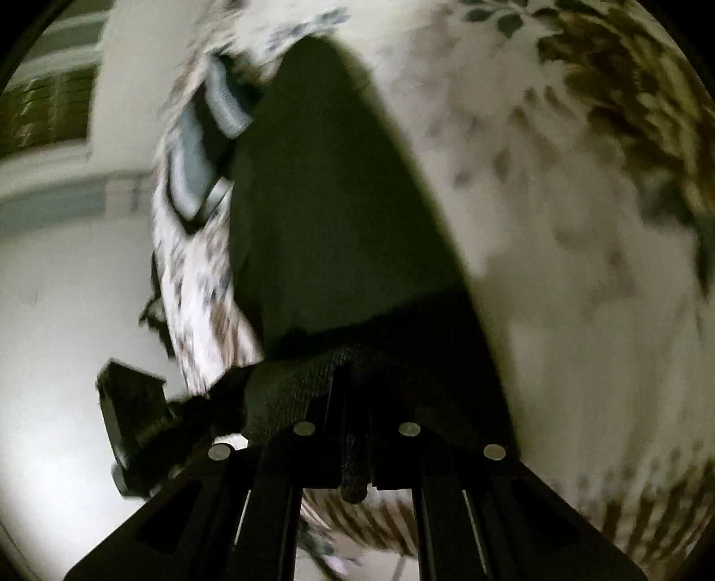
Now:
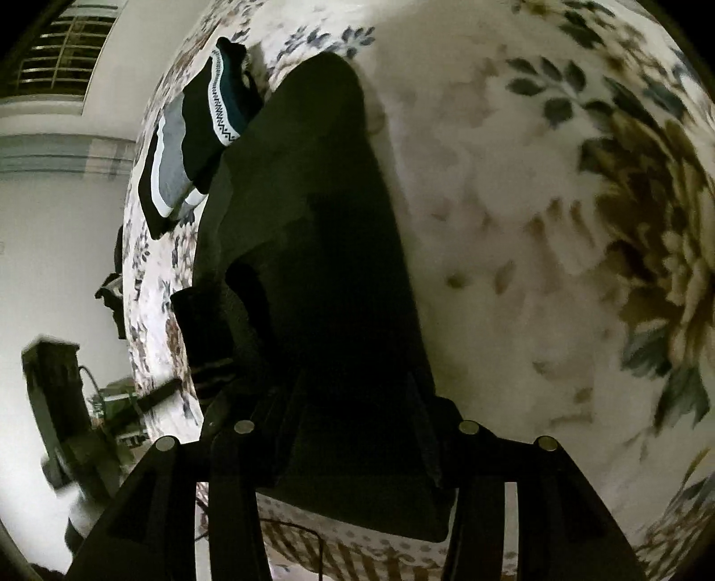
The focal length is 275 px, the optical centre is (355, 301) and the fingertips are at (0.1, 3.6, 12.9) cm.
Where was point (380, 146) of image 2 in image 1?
[371, 96]
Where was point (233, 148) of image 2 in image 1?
[243, 136]
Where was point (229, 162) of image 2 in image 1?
[243, 149]
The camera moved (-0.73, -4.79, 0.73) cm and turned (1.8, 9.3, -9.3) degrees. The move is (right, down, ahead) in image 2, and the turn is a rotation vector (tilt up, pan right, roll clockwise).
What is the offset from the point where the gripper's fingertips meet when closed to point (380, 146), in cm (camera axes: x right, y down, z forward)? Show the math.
Same point in image 1: (371, 96)
Lens distortion: too large to triangulate
Depth by eye ≈ 17.5 cm
Right of the camera ≈ 1.8 cm
Down from the camera ≈ -11.2 cm
Offset = (right, down, depth) − fingertips = (1.8, -11.2, 17.5) − (0.1, 3.6, 12.9) = (1.7, -14.8, 4.6) cm
Would closing now pinch that exact spot? no
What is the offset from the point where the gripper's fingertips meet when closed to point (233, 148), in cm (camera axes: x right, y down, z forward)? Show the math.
Same point in image 1: (243, 136)
Lens distortion: too large to triangulate
Depth by eye ≈ 24.1 cm
Right of the camera ≈ -13.1 cm
Down from the camera ≈ -16.5 cm
Offset = (right, down, depth) − fingertips = (-13.1, -16.5, 24.1) − (0.1, 3.6, 12.9) = (-13.2, -20.1, 11.2) cm
Would closing now pinch that exact spot? no
